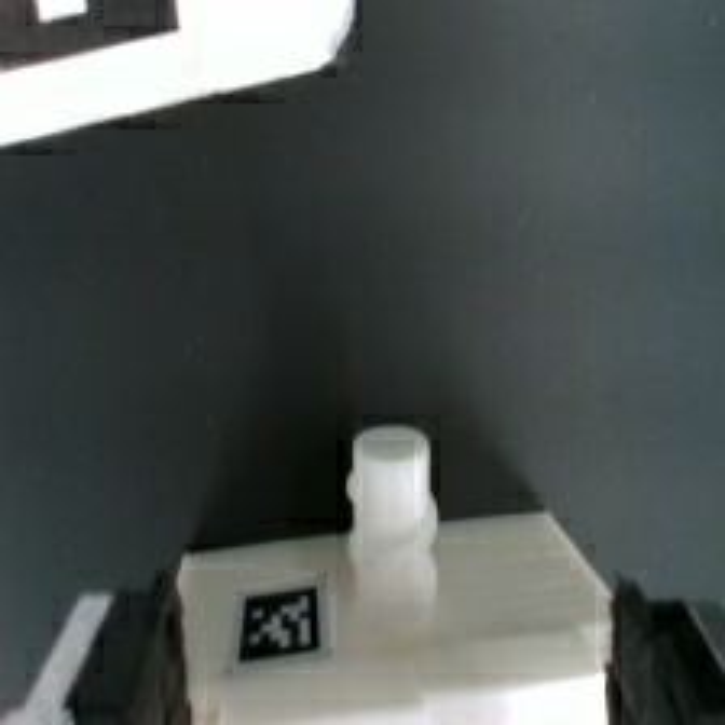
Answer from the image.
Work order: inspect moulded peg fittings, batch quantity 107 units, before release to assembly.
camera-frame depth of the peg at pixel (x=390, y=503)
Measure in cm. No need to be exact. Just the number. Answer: 13
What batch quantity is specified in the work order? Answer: 107 units
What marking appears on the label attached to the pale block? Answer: The label bears a black square with a pixelated white pattern, resembling a fiducial marker.
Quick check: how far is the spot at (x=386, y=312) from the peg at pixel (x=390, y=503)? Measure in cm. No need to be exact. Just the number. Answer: 5
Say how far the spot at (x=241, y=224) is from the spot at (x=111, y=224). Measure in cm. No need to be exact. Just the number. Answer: 4
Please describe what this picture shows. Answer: The picture shows a pale block with an upright white peg and a square black-and-white marker between dark gripper jaws, above a dark surface with part of another white object at the upper left.
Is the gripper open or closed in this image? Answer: The gripper's jaws are open around the pale block.
